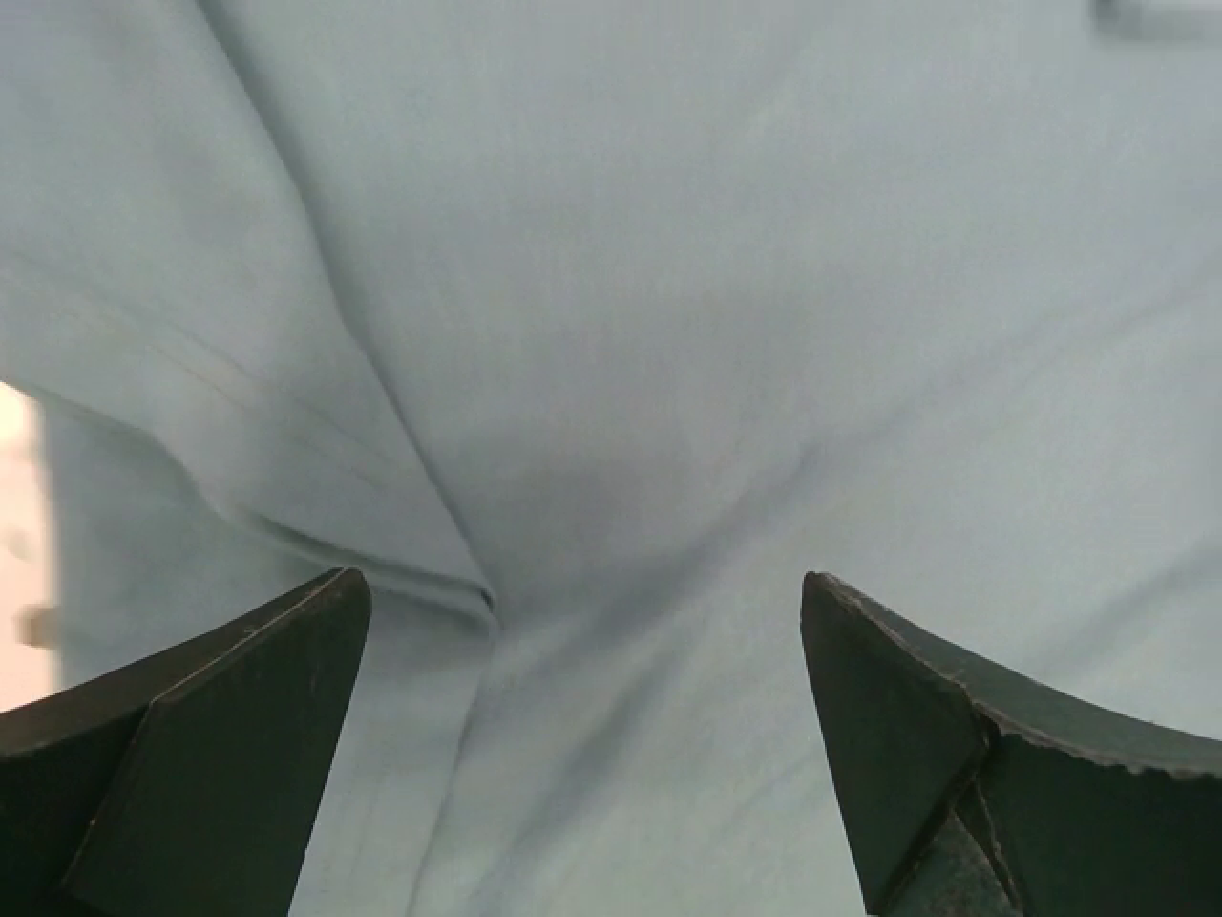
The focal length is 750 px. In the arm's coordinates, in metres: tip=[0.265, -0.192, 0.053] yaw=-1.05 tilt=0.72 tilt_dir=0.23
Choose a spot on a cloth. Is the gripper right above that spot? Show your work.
Cloth: at (592, 319)
Spot straight below the gripper: (542, 528)
Error right in the image ≈ 0.014 m
Error up in the image ≈ 0.054 m
Image right, in the arm's axes = (cos(yaw), sin(yaw)) = (cos(-1.05), sin(-1.05)) = (0.498, -0.867)
Image up, in the arm's axes = (-sin(yaw), cos(yaw)) = (0.867, 0.498)
Move = error right * image right + error up * image up = 0.014 * (0.498, -0.867) + 0.054 * (0.867, 0.498) = (0.054, 0.015) m
Goal = tip + move = (0.265, -0.192) + (0.054, 0.015) = (0.319, -0.177) m
Distance to move = sqrt(0.054^2 + 0.015^2) = 0.056 m
Lined up (within 0.02 m)? 0.056 >= 0.02, so no
